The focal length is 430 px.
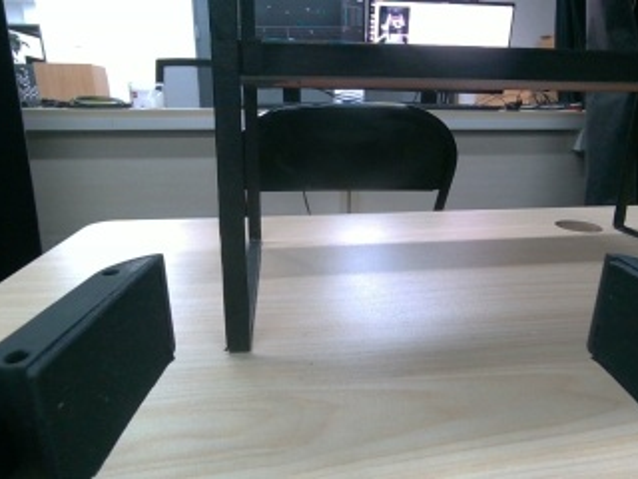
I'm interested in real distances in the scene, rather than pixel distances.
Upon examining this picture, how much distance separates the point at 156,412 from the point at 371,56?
8.89 inches

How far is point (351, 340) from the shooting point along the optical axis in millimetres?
294

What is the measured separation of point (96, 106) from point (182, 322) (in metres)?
1.391

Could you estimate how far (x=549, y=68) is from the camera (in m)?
0.253

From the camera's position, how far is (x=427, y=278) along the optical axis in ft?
1.283

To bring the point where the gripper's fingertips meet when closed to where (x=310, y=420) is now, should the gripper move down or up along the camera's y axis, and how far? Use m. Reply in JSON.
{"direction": "down", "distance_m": 0.084}

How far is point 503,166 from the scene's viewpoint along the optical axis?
60.53 inches

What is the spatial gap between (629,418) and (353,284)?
22.1 cm

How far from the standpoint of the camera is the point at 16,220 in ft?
3.687

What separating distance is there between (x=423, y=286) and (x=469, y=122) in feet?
4.205

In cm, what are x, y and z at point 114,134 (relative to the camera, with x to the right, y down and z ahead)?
(-64.5, -33.2, 139.5)

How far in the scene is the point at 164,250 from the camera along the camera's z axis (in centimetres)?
47.7

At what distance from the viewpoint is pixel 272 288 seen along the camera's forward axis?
0.380 metres

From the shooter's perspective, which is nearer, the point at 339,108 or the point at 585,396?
the point at 585,396

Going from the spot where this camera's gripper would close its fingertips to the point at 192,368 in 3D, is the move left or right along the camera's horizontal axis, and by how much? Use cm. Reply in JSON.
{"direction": "left", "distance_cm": 9.1}

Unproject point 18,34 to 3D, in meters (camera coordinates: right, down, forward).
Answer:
(-2.374, -1.621, 3.515)

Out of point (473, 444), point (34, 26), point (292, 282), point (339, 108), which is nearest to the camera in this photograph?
point (473, 444)

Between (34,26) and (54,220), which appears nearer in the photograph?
(54,220)

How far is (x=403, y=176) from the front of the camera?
81.6 centimetres

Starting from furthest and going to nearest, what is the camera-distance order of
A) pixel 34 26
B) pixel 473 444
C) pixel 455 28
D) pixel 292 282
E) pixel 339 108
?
pixel 34 26
pixel 455 28
pixel 339 108
pixel 292 282
pixel 473 444

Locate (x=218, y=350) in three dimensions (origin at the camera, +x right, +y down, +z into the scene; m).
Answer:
(-0.065, 0.072, 0.286)

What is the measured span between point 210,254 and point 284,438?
11.27 inches

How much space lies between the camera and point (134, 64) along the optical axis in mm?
3394

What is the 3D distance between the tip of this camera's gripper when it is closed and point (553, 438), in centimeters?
15.5

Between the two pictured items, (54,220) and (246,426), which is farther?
(54,220)

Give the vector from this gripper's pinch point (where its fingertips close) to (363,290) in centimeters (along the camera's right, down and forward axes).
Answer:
(2.5, 3.6, 25.9)

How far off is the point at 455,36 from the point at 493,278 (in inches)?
64.69
